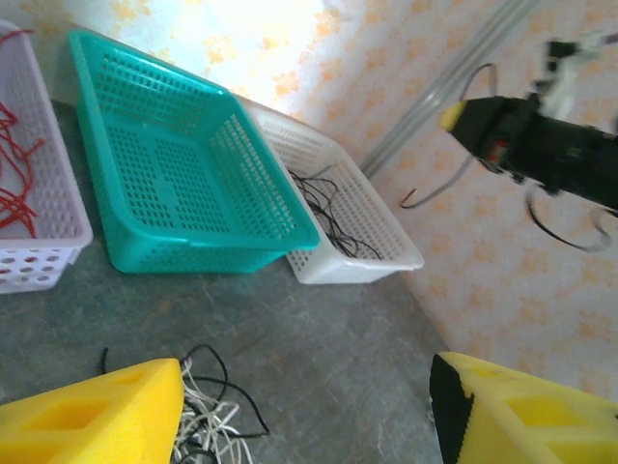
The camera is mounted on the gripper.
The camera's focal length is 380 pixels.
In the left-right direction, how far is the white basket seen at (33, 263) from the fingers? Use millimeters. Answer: 222 left
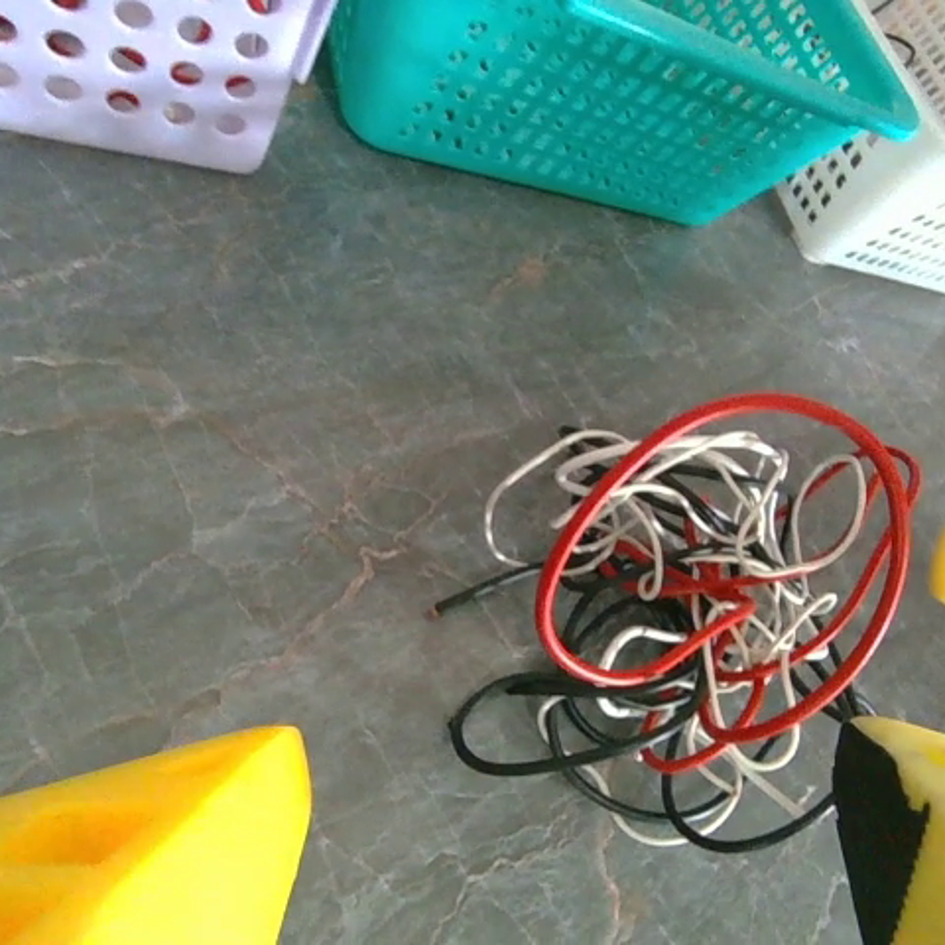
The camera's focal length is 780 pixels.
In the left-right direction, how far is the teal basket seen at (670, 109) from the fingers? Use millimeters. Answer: 38 right
